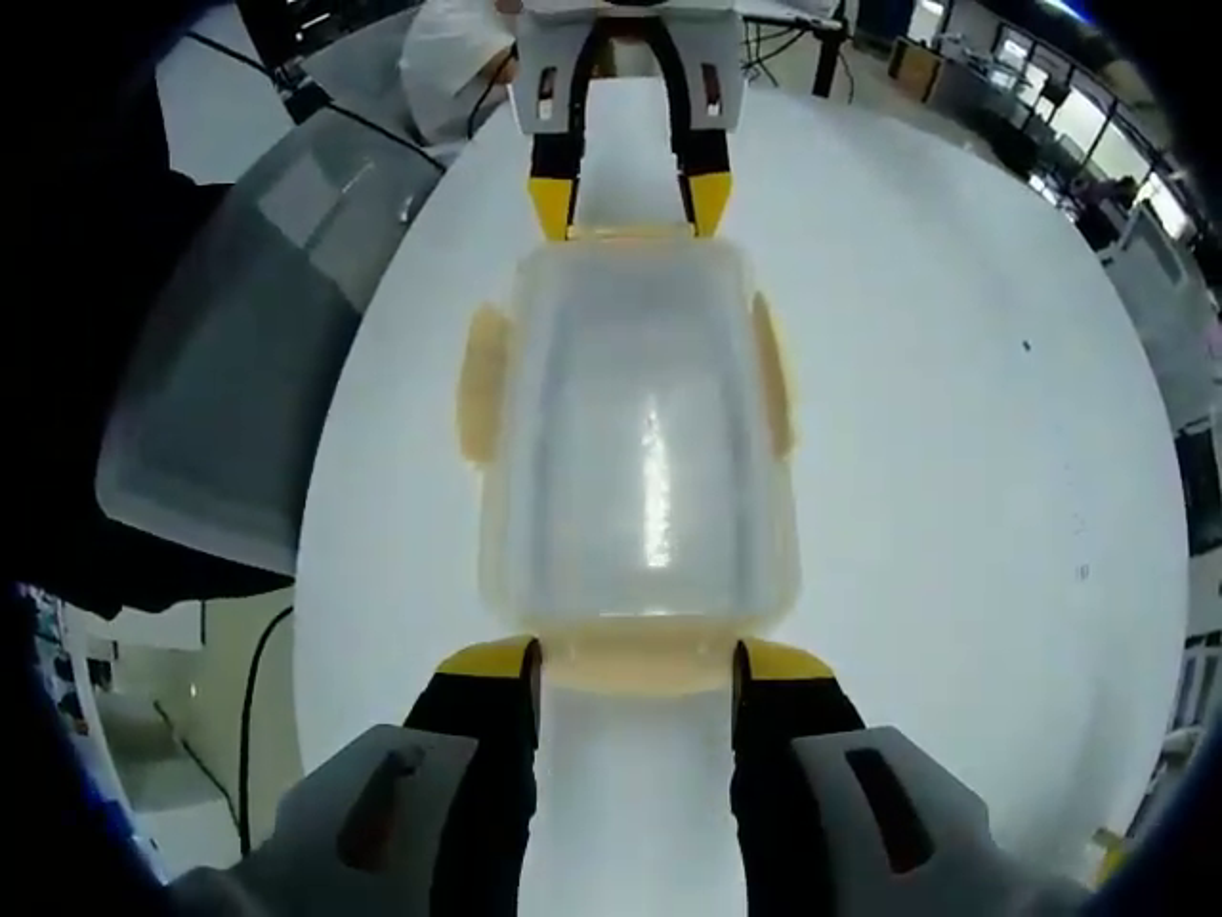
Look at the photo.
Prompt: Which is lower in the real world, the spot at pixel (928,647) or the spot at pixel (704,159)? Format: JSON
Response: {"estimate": "spot at pixel (928,647)"}

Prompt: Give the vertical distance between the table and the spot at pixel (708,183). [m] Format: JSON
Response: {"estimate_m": 0.095}

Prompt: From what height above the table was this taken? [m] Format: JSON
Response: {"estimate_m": 0.200}

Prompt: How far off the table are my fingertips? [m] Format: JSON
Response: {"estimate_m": 0.061}

